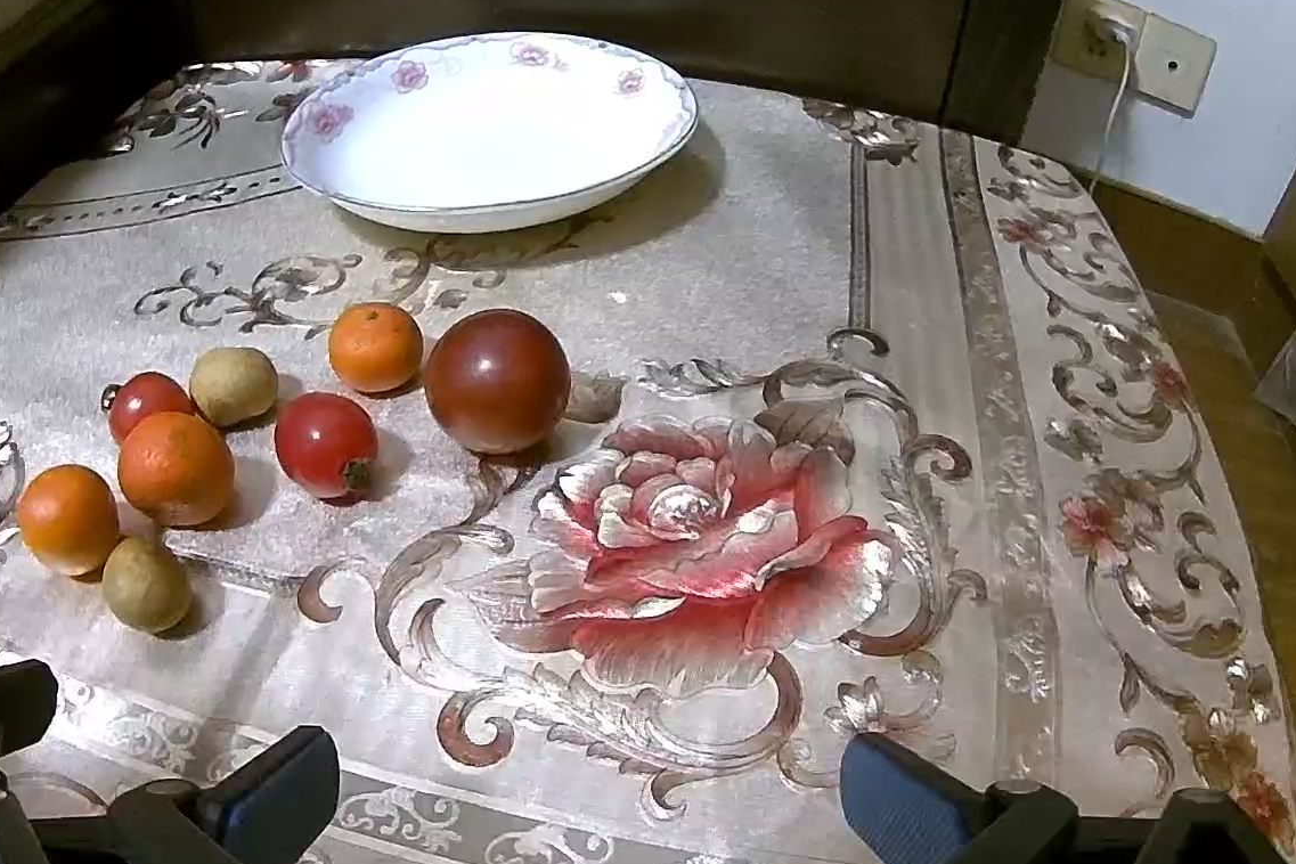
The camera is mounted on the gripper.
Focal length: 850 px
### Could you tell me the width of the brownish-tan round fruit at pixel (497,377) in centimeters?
Roughly 4.0 centimetres.

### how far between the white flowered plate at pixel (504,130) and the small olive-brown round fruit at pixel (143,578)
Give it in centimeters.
Roughly 27.1 centimetres.

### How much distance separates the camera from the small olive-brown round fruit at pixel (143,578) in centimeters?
Roughly 19.8 centimetres.

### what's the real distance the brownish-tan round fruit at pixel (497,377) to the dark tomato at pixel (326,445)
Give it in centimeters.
Roughly 5.1 centimetres.

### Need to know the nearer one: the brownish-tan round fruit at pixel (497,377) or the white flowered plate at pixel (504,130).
The brownish-tan round fruit.

